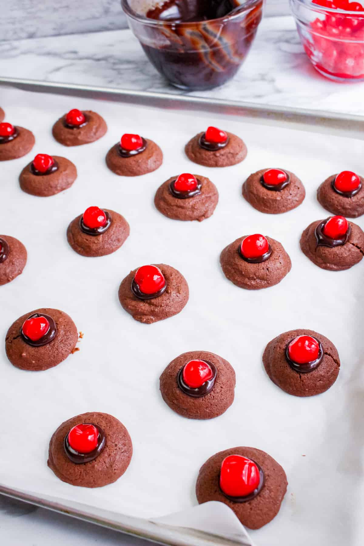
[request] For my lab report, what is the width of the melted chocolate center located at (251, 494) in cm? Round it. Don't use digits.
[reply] two centimetres
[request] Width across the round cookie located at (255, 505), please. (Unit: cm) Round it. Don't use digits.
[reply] four centimetres
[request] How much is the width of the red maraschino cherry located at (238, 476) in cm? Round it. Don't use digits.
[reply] two centimetres
